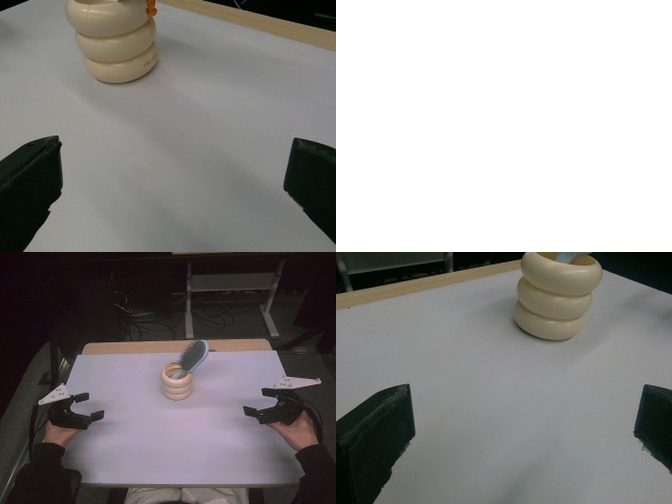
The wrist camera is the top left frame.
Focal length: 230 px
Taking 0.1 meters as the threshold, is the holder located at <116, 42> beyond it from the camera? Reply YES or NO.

YES

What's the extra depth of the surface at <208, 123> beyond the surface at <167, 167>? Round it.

About 0.03 meters

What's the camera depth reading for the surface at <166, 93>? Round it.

About 0.28 meters

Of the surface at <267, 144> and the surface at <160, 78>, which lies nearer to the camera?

The surface at <267, 144>

